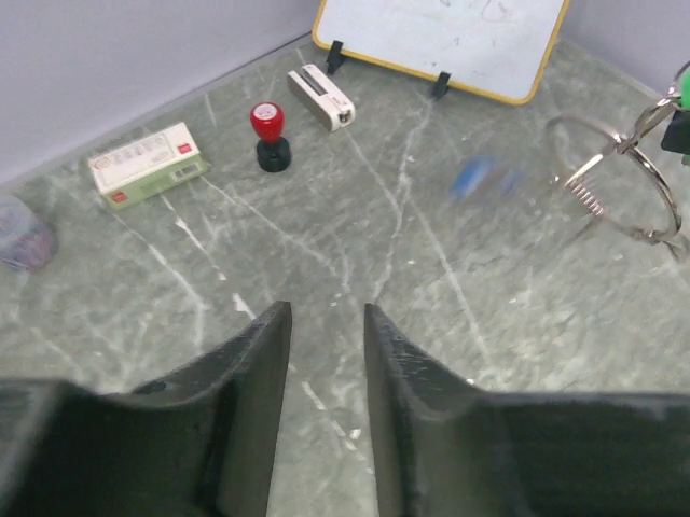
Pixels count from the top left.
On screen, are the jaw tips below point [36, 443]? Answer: No.
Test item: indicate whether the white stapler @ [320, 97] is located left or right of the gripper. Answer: Left.
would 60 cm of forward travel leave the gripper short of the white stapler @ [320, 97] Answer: No.
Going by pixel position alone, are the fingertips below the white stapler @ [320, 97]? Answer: Yes.
